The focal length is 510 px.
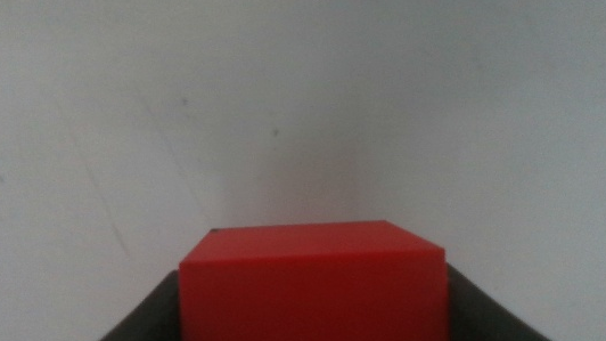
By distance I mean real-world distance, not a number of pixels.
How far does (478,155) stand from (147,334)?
0.124 meters

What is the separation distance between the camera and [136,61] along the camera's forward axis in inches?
6.17

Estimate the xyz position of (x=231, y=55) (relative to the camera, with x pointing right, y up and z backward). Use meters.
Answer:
(-0.022, 0.036, -0.161)

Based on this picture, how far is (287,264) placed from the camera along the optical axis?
0.343ft

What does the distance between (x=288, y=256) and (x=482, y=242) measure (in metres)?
0.092

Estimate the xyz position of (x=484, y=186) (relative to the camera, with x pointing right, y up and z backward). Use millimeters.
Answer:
(60, -5, -172)

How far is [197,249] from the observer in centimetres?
12.4

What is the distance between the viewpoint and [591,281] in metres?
0.179

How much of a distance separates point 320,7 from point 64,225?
0.338ft

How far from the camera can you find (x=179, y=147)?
158mm

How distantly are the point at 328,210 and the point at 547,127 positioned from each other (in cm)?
8.0

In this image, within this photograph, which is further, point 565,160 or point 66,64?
point 565,160

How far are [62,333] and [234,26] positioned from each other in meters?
0.107

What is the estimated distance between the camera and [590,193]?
0.584 ft

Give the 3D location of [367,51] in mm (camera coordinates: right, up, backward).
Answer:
(21, 38, -166)

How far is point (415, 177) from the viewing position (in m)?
0.169

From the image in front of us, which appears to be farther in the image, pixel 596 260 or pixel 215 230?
pixel 596 260

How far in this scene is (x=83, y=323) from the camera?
15.5 cm

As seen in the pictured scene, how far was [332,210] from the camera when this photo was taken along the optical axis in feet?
0.540

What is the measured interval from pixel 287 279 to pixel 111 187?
0.253 ft

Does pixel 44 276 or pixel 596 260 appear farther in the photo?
pixel 596 260
